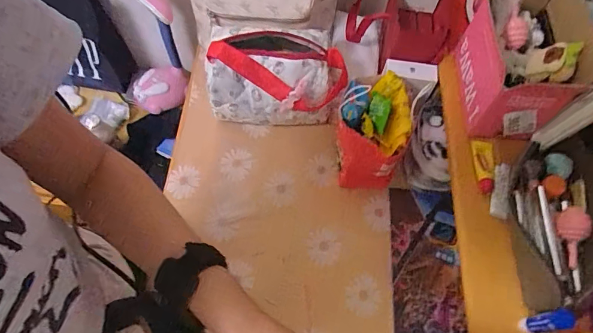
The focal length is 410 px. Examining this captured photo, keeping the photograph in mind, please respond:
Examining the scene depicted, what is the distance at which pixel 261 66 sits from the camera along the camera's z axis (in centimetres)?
62.4

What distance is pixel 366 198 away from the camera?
0.666 metres

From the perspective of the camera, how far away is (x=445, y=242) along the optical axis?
2.132 feet

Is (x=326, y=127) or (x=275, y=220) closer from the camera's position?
(x=275, y=220)

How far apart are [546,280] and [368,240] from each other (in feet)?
0.800

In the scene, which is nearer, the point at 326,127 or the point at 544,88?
the point at 544,88

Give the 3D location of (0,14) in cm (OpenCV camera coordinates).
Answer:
(-17.0, -8.8, 23.5)

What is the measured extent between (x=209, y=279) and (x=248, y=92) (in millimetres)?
395

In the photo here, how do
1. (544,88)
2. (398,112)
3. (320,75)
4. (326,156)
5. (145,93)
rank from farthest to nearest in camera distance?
(145,93) → (326,156) → (320,75) → (398,112) → (544,88)

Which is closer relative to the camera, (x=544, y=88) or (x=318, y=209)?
(x=544, y=88)

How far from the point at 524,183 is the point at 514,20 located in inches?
8.15

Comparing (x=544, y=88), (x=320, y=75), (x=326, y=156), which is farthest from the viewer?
(x=326, y=156)

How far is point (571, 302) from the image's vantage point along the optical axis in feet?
1.433

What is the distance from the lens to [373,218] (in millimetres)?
657

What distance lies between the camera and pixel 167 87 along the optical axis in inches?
37.55

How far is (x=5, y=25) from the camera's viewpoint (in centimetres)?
23.9

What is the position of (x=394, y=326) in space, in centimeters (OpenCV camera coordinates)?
(14.1, 23.1, 58.7)

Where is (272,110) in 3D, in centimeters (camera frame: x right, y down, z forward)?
(-3.9, -9.1, 66.3)

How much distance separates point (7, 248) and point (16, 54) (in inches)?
4.53

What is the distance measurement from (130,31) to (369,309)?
2.544 feet

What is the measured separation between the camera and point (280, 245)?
2.090ft

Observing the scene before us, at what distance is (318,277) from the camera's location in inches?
24.48

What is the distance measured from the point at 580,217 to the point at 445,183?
0.190m
